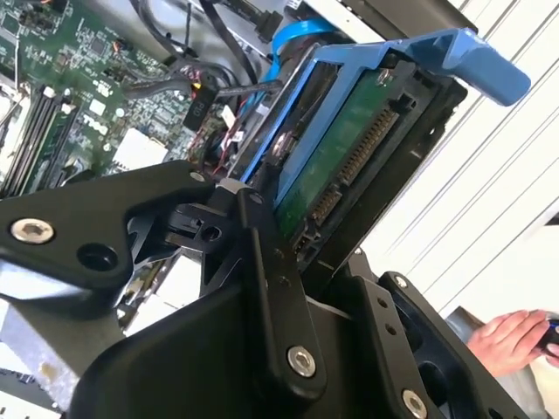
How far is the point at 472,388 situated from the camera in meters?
0.09

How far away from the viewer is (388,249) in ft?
1.42

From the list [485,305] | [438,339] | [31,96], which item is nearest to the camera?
[438,339]

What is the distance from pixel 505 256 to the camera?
0.44 meters

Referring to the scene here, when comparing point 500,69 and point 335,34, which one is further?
point 335,34

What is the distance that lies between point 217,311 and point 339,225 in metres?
0.05

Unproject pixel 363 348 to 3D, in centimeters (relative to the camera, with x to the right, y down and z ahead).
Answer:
(2.1, 3.5, 8.5)

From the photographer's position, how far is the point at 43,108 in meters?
0.34

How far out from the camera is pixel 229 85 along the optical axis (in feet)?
1.12

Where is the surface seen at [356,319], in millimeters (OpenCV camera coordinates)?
(22, 31, 95)

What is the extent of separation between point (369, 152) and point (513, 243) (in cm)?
42.8

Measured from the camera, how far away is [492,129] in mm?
375

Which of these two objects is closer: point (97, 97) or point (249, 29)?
point (249, 29)

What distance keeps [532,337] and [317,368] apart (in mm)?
669

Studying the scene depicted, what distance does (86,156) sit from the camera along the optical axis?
0.37 metres

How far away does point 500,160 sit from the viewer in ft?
1.27

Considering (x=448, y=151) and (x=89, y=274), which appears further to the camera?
(x=448, y=151)

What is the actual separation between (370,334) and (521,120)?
0.39 meters

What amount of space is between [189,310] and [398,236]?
0.39 m

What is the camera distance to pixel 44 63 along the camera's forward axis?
34.0 centimetres

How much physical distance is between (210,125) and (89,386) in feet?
0.96

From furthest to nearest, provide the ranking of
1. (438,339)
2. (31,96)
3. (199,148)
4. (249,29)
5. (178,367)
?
(31,96), (199,148), (249,29), (438,339), (178,367)

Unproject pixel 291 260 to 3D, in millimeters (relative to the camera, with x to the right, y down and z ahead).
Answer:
(4, 14, 95)
